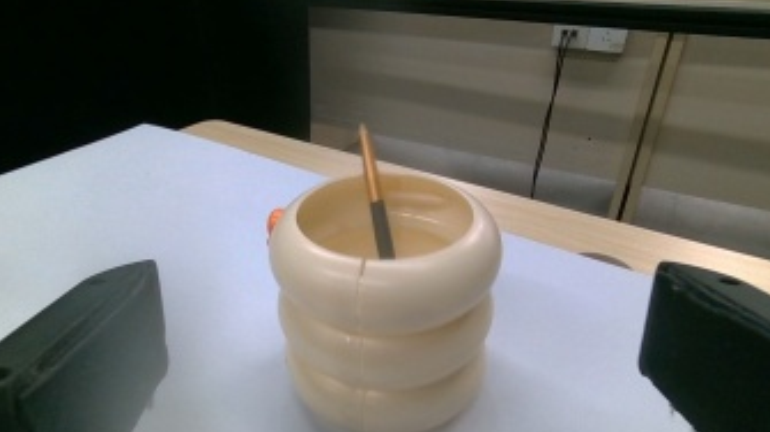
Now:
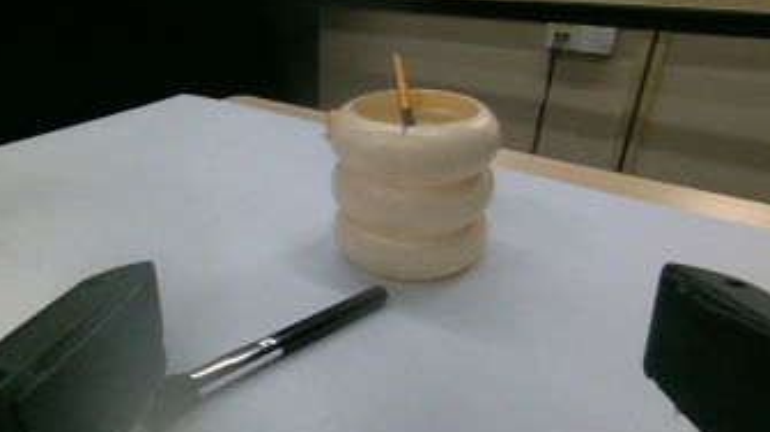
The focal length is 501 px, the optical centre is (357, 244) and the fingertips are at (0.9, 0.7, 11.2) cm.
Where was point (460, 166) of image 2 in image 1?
[444, 309]
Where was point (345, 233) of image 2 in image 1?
[299, 371]
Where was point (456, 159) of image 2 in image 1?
[437, 300]
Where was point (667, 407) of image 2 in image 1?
out of view
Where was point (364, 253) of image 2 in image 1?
[322, 401]
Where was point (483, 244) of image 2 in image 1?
[479, 381]
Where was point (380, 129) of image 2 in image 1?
[333, 258]
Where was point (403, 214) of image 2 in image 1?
[368, 365]
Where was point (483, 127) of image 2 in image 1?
[478, 240]
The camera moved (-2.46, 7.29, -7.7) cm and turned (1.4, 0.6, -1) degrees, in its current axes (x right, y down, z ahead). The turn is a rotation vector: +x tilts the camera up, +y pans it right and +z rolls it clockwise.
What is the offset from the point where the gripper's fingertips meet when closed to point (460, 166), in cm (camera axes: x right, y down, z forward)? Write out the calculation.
Same point in image 1: (444, 309)
Lens distortion: small
With the camera's turn undone = (444, 309) rotated by (-1.4, -0.6, 1) degrees = (438, 323)
Shift in y = 323 - 166 = 157 px
Pixels from centre = 323 - 244 = 79 px
Depth = (focal length * move down - pixels from centre * move ahead) / shift = (501 * 7.29 - 79 * (-7.7)) / 157 = (3652.29 - (-608.3)) / 157 = 4260.59 / 157 = 27.1 cm
Right of the camera = (x - centre x) * depth / focal length = (460 - 357) * 27.1 / 501 = 5.6 cm
Down from the camera = (y - centre y) * depth / focal length = (166 - 244) * 27.1 / 501 = -4.2 cm
Offset = (right, down, depth) - fingertips = (5.6, -4.2, 27.1) - (0.9, 0.7, 11.2) = (4.7, -4.9, 15.9) cm
Between the fingers? no
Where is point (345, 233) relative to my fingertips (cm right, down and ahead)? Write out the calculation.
Same point in image 1: (299, 371)
Lens distortion: small
With the camera's turn undone = (299, 371) rotated by (-1.4, -0.6, 1) degrees = (291, 383)
Shift in y = 383 - 233 = 150 px
Pixels from centre = 383 - 244 = 139 px
Depth = (focal length * move down - pixels from centre * move ahead) / shift = (501 * 7.29 - 139 * (-7.7)) / 150 = (3652.29 - (-1070.3)) / 150 = 4722.59 / 150 = 31.5 cm
Right of the camera = (x - centre x) * depth / focal length = (345 - 357) * 31.5 / 501 = -0.8 cm
Down from the camera = (y - centre y) * depth / focal length = (233 - 244) * 31.5 / 501 = -0.7 cm
Offset = (right, down, depth) - fingertips = (-0.8, -0.7, 31.5) - (0.9, 0.7, 11.2) = (-1.7, -1.4, 20.3) cm
Between the fingers? no
